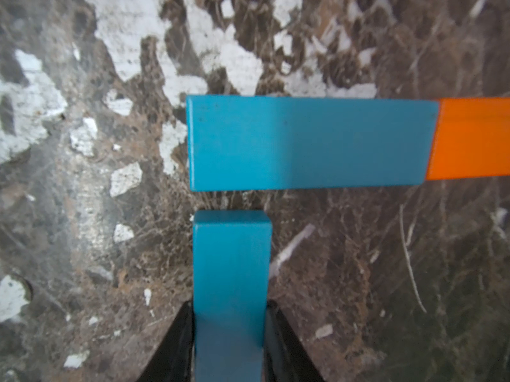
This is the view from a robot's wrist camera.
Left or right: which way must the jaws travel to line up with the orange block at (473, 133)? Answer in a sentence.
Relative to my fingers, the orange block at (473, 133) is on my right.

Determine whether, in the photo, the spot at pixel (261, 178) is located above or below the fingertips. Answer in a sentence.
In the photo, the spot at pixel (261, 178) is above the fingertips.

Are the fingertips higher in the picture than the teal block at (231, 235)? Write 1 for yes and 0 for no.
0.

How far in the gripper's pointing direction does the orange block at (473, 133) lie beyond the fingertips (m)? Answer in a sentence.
The remaining forward travel before the fingers are even with the orange block at (473, 133) is 0.019 meters.

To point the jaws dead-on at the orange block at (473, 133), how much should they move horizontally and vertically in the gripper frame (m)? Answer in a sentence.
The alignment correction needed for the orange block at (473, 133) in the gripper frame is 0.092 meters right and 0.070 meters up.

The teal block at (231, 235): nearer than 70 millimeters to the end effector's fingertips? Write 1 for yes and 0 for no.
1

